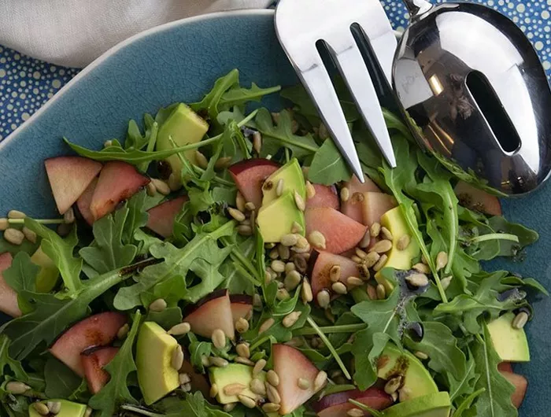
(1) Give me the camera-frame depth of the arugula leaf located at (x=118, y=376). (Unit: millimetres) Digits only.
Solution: 454
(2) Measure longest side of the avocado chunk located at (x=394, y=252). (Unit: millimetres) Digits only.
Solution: 39
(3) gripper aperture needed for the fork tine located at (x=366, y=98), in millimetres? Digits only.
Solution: 9
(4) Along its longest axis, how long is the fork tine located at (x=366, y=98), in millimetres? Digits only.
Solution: 62
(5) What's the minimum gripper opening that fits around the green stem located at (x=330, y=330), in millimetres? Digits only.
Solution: 3
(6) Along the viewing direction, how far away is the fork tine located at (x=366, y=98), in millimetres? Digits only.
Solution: 477
